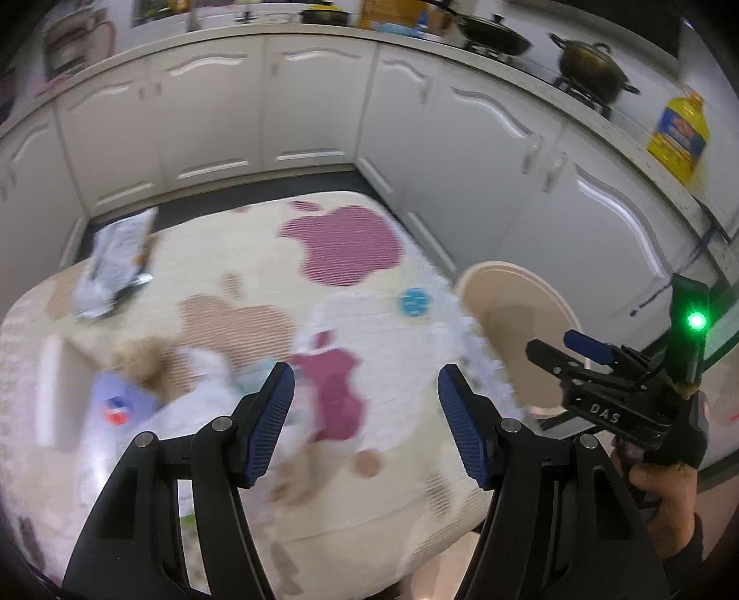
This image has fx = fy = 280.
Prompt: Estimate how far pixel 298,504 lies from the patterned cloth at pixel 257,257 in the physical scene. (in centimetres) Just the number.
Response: 22.0

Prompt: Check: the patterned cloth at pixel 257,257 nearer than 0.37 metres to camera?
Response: Yes.

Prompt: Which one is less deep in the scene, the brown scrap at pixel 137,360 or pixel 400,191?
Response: brown scrap at pixel 137,360

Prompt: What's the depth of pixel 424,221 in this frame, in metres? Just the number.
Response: 0.963

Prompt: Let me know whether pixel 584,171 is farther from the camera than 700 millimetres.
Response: No.

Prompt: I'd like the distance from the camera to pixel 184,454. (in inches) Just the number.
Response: 2.4

